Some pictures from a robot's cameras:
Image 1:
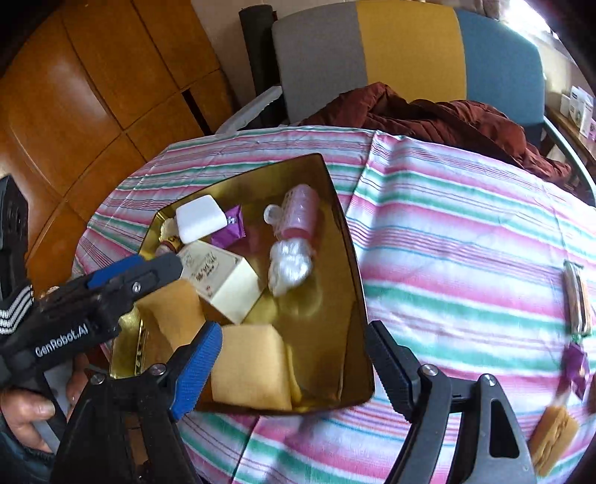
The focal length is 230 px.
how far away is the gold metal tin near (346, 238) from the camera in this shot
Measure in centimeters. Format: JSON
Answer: {"value_cm": 19.3}
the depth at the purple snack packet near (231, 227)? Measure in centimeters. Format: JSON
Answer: {"value_cm": 26.8}
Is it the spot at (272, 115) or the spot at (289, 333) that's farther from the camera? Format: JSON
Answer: {"value": "spot at (272, 115)"}
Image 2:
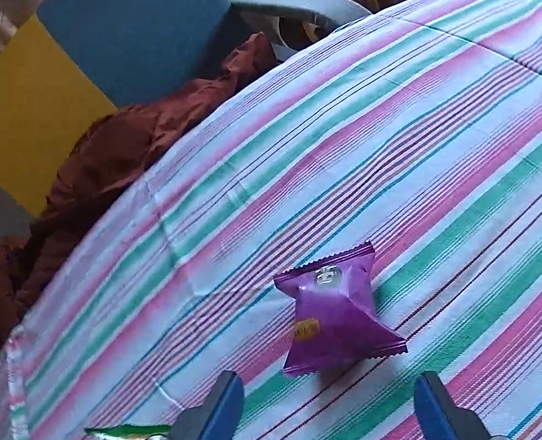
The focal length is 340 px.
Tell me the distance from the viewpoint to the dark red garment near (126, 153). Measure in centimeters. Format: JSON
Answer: {"value_cm": 45.3}
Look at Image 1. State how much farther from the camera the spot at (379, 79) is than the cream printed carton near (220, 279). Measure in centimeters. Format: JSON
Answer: {"value_cm": 40.4}
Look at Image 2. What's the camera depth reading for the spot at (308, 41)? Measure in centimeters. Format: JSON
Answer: {"value_cm": 109.2}
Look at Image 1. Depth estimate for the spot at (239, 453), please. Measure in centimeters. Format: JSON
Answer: {"value_cm": 15.3}
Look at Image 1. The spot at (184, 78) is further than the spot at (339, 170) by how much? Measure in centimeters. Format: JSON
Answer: {"value_cm": 48.6}
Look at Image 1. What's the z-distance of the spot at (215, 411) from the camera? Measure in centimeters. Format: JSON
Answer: {"value_cm": 13.5}
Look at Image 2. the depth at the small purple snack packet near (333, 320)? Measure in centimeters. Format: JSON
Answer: {"value_cm": 14.2}
